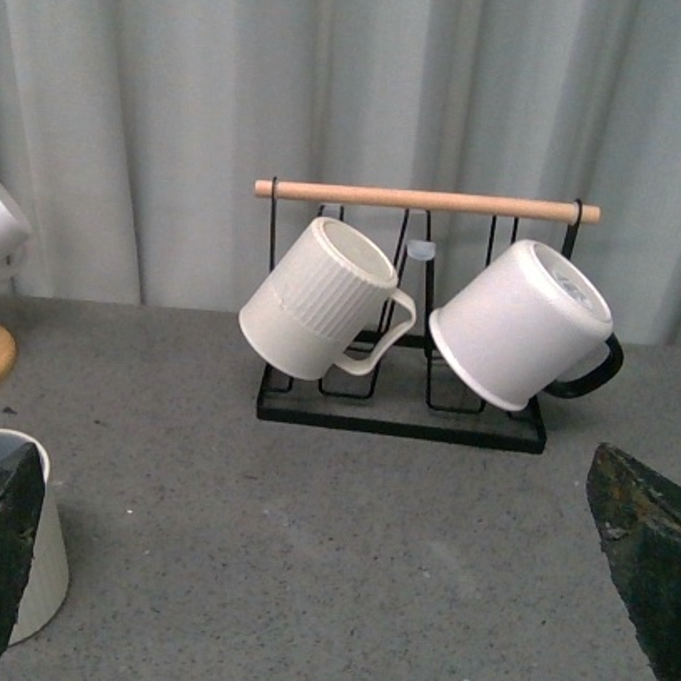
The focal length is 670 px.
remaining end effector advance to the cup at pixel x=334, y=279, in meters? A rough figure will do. Estimated 0.32 m.
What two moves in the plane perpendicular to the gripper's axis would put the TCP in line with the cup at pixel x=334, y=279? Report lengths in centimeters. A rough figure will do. The sideways and vertical offset from the gripper's axis to the cup at pixel x=334, y=279 is 5 cm right and 14 cm down.
